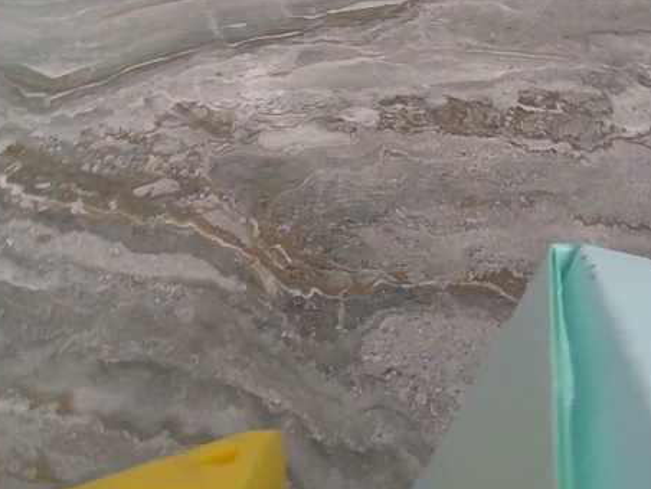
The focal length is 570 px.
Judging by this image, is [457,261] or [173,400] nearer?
[173,400]

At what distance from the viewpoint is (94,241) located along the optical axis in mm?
208

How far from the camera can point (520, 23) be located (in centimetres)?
31.2

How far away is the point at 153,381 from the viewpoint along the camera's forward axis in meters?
0.177

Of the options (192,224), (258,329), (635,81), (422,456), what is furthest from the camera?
(635,81)

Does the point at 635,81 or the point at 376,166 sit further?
the point at 635,81

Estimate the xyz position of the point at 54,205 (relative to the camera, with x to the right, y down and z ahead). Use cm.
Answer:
(-9.9, -1.4, 21.7)

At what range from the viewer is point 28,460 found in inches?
6.39

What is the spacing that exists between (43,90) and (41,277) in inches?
3.95

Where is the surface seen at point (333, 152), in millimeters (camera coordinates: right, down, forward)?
(4, -39, 241)

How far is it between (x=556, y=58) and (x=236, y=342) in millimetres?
229

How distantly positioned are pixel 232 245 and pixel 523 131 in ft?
0.472

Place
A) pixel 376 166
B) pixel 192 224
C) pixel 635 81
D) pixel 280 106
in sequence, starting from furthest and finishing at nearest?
pixel 635 81 → pixel 280 106 → pixel 376 166 → pixel 192 224

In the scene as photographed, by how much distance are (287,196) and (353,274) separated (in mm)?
44

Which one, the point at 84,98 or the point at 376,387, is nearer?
the point at 376,387

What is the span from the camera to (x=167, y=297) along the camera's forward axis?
195 mm

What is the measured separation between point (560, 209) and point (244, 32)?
178mm

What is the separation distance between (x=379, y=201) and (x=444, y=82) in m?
0.087

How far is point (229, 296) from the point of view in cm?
19.6

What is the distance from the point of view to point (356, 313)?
19.4 centimetres

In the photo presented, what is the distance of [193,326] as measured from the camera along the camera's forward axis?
18.9 cm

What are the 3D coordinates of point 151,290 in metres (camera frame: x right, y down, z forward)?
(-0.058, 0.016, 0.197)

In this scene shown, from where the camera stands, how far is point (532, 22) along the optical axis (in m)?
0.314
